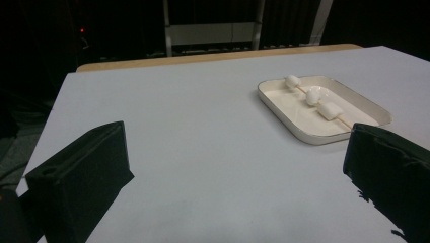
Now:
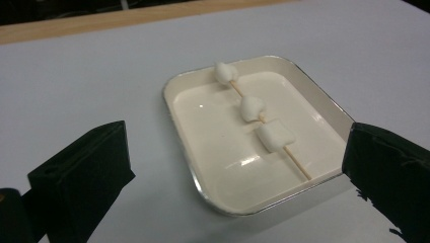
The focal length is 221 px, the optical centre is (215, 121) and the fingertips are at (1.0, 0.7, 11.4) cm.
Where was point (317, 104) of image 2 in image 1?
[355, 101]
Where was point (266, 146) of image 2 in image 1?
[325, 117]
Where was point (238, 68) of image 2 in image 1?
[299, 80]
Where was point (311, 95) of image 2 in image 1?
[350, 96]
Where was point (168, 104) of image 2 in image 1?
[264, 93]
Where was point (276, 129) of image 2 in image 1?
[331, 105]
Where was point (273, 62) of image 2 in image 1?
[320, 80]
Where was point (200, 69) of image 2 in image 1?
[277, 79]
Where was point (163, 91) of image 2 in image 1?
[258, 87]
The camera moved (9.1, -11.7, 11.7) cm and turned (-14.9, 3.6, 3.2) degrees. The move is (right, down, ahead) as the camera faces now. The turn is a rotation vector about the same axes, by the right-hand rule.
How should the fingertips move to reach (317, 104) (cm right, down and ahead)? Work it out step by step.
Match in image 1: (355, 101)
Lens distortion: small
With the camera's turn undone = (355, 101) rotated by (14.9, -3.6, -3.2) degrees = (341, 34)
Shift in y = 34 - 104 = -70 px
Pixels from centre = 34 - 121 = -87 px
Depth = (focal length * move down - pixels from centre * move ahead) / shift = (221 * (-11.7) - (-87) * 11.7) / (-70) = (-2585.7 - (-1017.9)) / (-70) = -1567.8 / (-70) = 22.4 cm
Right of the camera: about 10.5 cm
Down from the camera: about -1.7 cm
Offset = (right, down, depth) - fingertips = (10.5, -1.7, 22.4) - (1.0, 0.7, 11.4) = (9.5, -2.4, 11.0) cm
Between the fingers? no
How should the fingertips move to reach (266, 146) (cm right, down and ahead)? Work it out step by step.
Match in image 1: (325, 117)
Lens distortion: small
With the camera's turn undone = (325, 117) rotated by (14.9, -3.6, -3.2) degrees = (310, 53)
Shift in y = 53 - 146 = -93 px
Pixels from centre = 53 - 121 = -68 px
Depth = (focal length * move down - pixels from centre * move ahead) / shift = (221 * (-11.7) - (-68) * 11.7) / (-93) = (-2585.7 - (-795.6)) / (-93) = -1790.1 / (-93) = 19.2 cm
Right of the camera = (x - centre x) * depth / focal length = (266 - 215) * 19.2 / 221 = 4.4 cm
Down from the camera = (y - centre y) * depth / focal length = (146 - 121) * 19.2 / 221 = 2.2 cm
Offset = (right, down, depth) - fingertips = (4.4, 2.2, 19.2) - (1.0, 0.7, 11.4) = (3.4, 1.5, 7.8) cm
Between the fingers? no
